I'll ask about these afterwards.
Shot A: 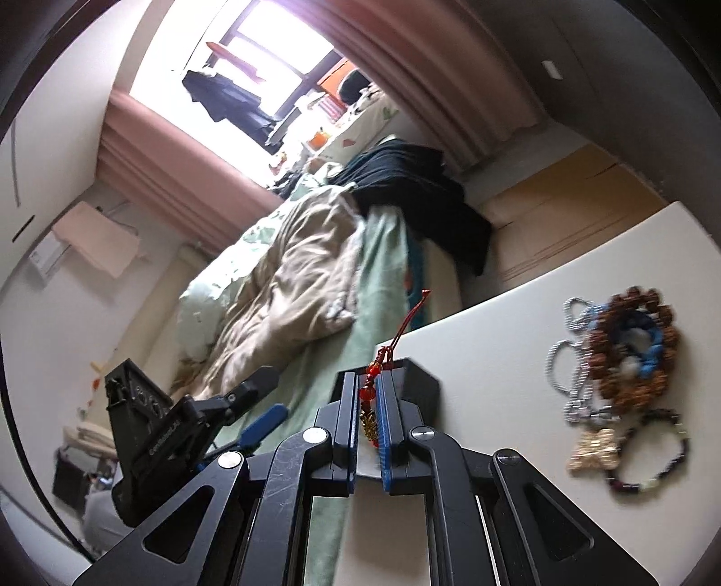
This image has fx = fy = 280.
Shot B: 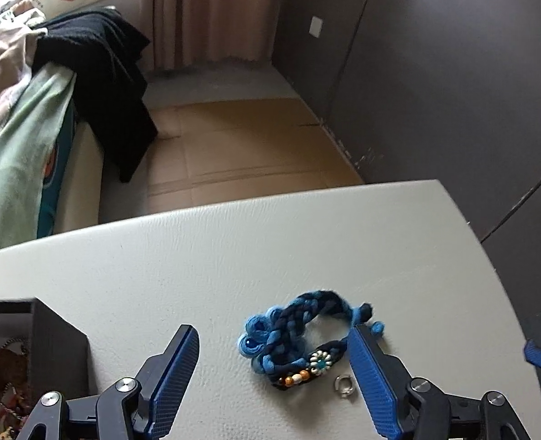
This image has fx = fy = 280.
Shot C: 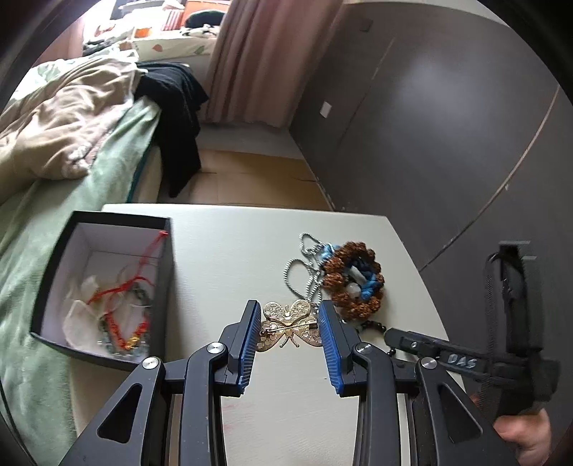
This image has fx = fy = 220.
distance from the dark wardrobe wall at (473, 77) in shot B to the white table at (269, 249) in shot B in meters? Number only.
0.627
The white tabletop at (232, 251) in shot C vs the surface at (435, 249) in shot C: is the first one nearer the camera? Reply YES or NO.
YES.
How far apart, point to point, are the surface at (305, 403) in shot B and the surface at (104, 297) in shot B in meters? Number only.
0.135
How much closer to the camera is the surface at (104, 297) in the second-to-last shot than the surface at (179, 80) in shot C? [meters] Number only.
0.464
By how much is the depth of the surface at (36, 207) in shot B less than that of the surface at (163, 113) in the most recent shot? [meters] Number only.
0.242
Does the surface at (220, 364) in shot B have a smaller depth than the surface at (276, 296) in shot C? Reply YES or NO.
YES.
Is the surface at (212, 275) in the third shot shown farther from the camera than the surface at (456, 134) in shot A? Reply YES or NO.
NO.
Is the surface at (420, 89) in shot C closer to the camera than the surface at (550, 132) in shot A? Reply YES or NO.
YES.
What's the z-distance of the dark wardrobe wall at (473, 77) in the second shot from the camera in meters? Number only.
0.442
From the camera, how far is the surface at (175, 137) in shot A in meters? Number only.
1.277
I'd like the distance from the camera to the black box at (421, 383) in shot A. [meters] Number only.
0.250
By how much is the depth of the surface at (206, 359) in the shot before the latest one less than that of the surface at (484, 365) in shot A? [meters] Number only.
0.111
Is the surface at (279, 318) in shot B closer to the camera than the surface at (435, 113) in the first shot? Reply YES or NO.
YES.
